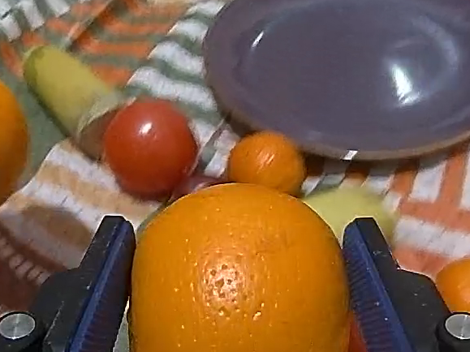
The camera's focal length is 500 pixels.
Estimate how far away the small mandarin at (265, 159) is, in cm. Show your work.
Real size ≈ 3.6 cm
Edge pixels: (229, 151), (305, 169)
Size in the image = sqrt((305 - 229)^2 + (169 - 151)^2) = 78 px
Depth = focal length * real size / size in the image = 500 * 3.6 / 78 = 23.1 cm
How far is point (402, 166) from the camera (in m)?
0.238
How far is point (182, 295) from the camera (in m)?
0.098
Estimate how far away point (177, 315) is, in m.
0.096
